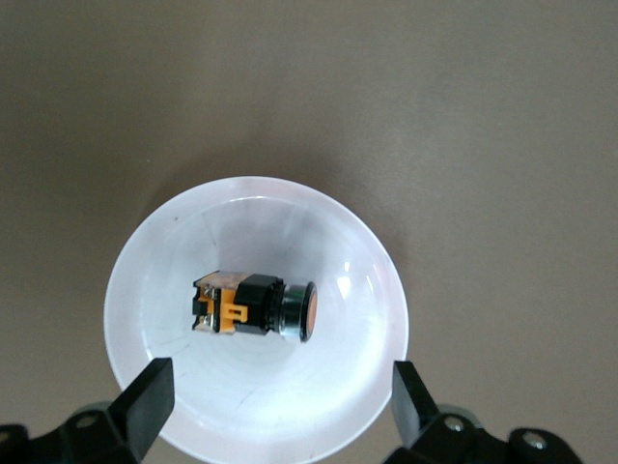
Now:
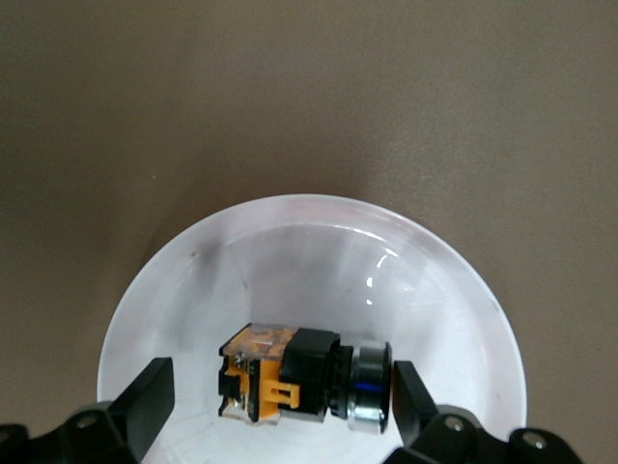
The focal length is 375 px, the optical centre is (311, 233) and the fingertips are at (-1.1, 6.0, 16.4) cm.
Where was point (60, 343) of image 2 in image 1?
[75, 283]
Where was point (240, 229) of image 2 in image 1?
[212, 201]
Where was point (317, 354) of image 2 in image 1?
[261, 287]
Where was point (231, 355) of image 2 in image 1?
[201, 286]
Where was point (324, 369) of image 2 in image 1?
[265, 297]
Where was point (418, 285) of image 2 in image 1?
[340, 245]
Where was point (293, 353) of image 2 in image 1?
[244, 286]
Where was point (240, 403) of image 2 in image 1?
[208, 321]
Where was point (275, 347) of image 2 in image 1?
[233, 283]
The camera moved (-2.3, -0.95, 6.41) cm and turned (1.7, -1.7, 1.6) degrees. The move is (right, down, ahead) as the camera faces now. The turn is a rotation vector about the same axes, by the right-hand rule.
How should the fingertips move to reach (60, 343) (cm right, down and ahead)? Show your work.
In image 1: (75, 283)
Lens distortion: small
With the camera's turn undone = (75, 283) rotated by (-1.7, 1.7, -1.6) degrees = (91, 300)
Parallax in y = 300 - 343 = -43 px
Pixels from centre = 300 - 233 = 67 px
Depth = (focal length × move down - pixels from centre × move ahead) / parallax = (375 × (-0.95) - 67 × 6.41) / (-43) = (-356.25 - 429.47) / (-43) = -785.72 / (-43) = 18.3 cm
Right of the camera ≈ -12.4 cm
Down from the camera ≈ 5.4 cm
Offset = (right, down, depth) - fingertips = (-12.4, 5.4, 18.3) - (-1.1, 6.0, 16.4) = (-11.3, -0.6, 1.9) cm
Between the fingers? no
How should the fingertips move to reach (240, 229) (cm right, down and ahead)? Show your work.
In image 1: (212, 201)
Lens distortion: small
With the camera's turn undone = (212, 201) rotated by (-1.7, 1.7, -1.6) degrees = (223, 215)
Parallax in x = 223 - 240 = -17 px
Pixels from centre = 223 - 311 = -88 px
Depth = (focal length × move right - pixels from centre × move ahead) / parallax = (375 × (-2.3) - (-88) × 6.41) / (-17) = (-862.5 - (-564.08)) / (-17) = -298.42 / (-17) = 17.6 cm
Right of the camera = (x - centre x) × depth / focal length = (240 - 311) × 17.6 / 375 = -3.3 cm
Down from the camera = (y - centre y) × depth / focal length = (229 - 233) × 17.6 / 375 = -0.2 cm
Offset = (right, down, depth) - fingertips = (-3.3, -0.2, 17.6) - (-1.1, 6.0, 16.4) = (-2.2, -6.2, 1.2) cm
Between the fingers? no
